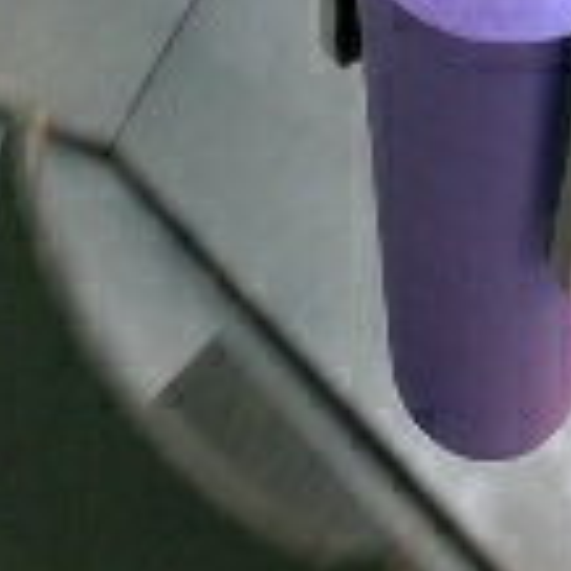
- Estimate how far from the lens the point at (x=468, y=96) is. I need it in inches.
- 4.5 inches
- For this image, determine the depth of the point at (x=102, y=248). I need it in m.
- 0.404 metres
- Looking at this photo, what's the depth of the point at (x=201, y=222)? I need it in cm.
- 46.8 centimetres
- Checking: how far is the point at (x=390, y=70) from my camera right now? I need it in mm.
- 123 millimetres
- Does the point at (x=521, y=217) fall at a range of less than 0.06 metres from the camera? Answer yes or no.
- no
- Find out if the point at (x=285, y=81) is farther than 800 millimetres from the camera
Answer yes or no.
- no
